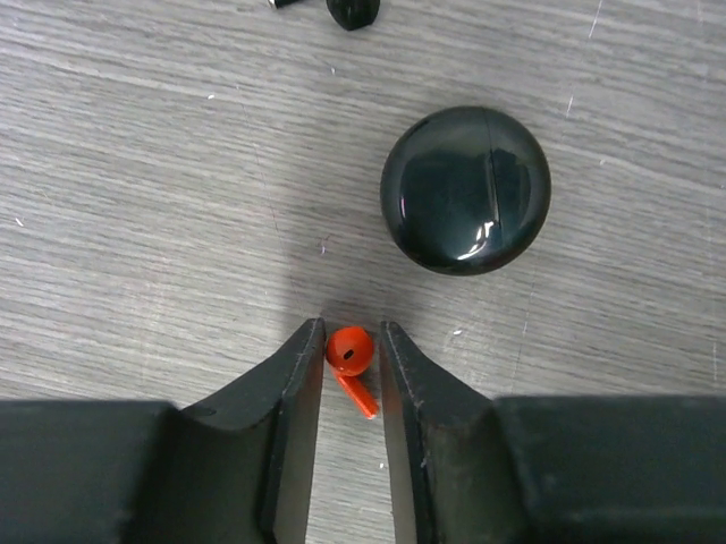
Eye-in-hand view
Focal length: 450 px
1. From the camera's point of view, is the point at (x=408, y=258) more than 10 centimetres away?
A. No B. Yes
B
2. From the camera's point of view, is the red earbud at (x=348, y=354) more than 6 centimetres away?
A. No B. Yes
B
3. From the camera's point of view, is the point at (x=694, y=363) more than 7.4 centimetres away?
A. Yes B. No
A
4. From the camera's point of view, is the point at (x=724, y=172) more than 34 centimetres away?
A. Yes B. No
B
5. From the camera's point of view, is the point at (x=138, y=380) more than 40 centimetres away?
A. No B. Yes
A
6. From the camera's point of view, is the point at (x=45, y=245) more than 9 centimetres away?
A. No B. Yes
B
